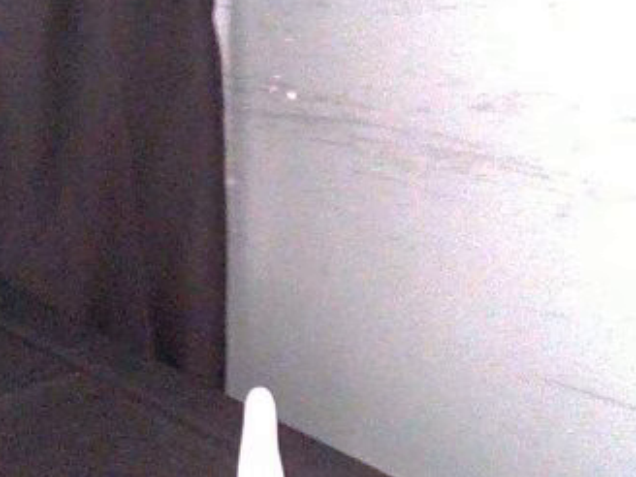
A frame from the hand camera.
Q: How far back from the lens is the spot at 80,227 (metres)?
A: 0.890m
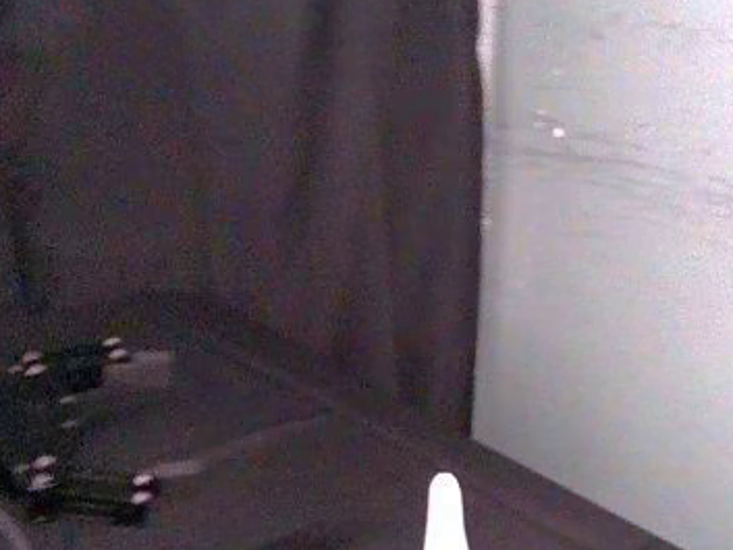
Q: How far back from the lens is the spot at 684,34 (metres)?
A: 0.734m
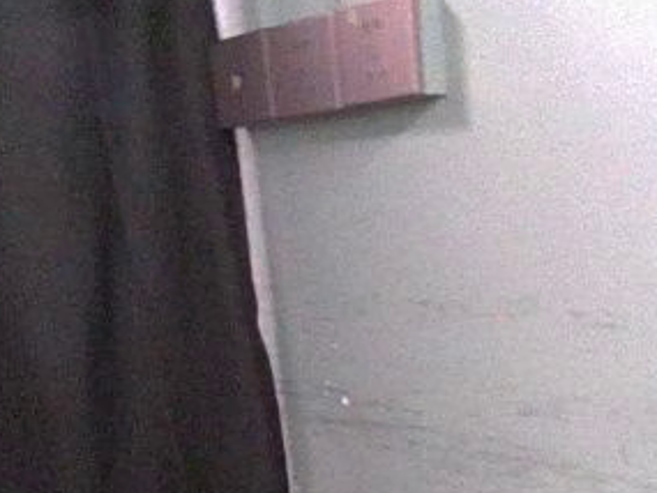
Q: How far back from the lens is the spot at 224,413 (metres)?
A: 0.990m
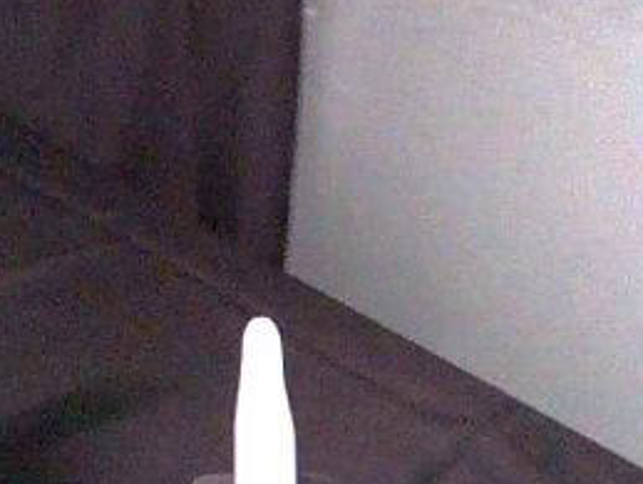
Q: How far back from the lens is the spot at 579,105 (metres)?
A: 0.788m
